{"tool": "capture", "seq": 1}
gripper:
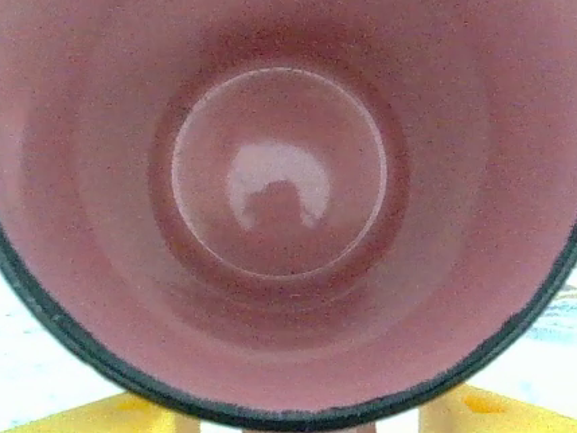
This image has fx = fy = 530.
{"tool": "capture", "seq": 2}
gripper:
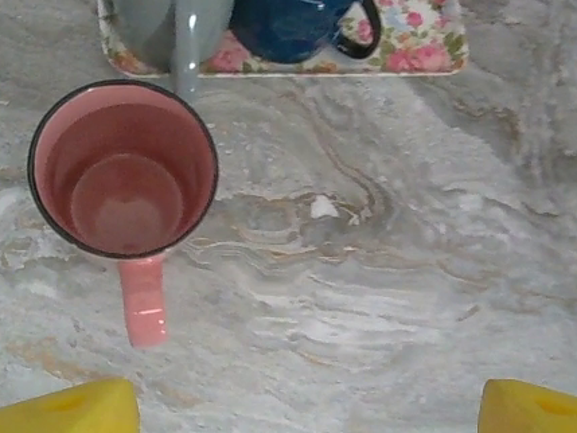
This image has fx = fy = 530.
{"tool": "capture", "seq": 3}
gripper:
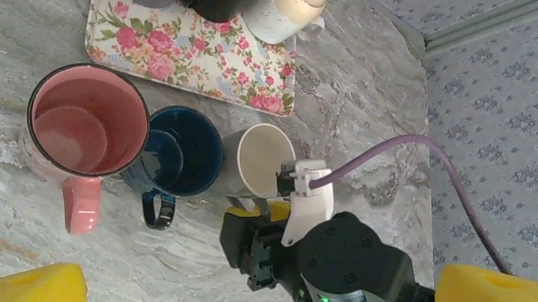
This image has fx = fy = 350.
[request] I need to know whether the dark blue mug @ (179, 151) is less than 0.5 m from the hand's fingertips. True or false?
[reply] true
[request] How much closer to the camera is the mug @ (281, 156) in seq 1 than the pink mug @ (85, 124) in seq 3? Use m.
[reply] 0.185 m
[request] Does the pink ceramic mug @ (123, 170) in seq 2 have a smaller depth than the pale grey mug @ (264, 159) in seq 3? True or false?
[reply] true
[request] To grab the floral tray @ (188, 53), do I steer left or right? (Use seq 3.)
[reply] left
